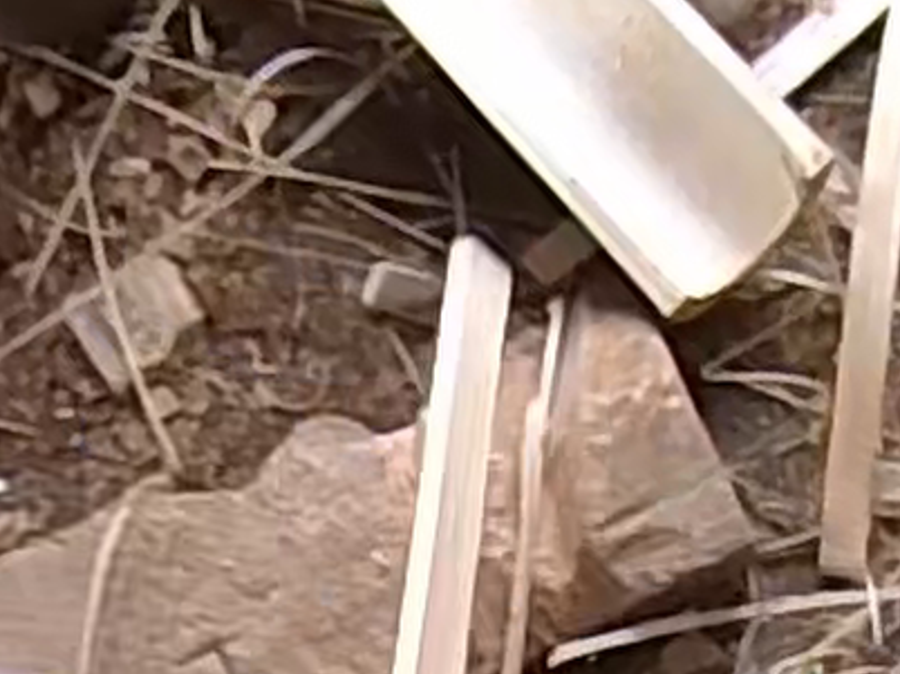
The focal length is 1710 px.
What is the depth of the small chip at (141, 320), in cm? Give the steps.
Edges: (84, 356), (190, 283)
True span ~ 4.6 cm
Span in pixels = sqrt((190 - 84)**2 + (356 - 283)**2) = 129 px
Depth = focal length * true span / span in pixels = 1710 * 4.6 / 129 = 61.0 cm
